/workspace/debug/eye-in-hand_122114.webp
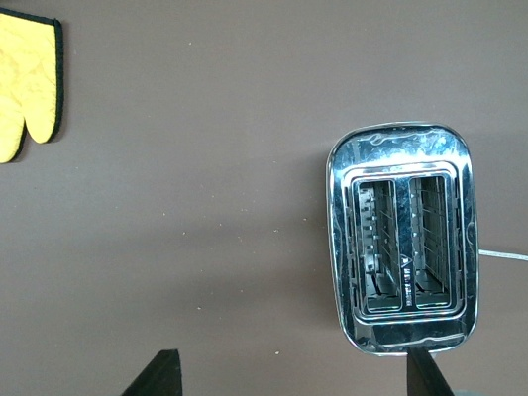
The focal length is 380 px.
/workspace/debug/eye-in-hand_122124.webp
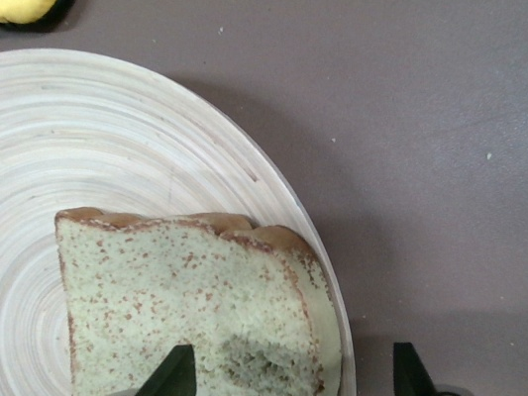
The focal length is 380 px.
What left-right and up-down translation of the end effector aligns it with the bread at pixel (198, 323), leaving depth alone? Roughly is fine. Jog 4 cm left and 1 cm up.
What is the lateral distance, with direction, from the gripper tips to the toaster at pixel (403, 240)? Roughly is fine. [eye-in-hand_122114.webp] Roughly 10 cm right for the toaster at pixel (403, 240).
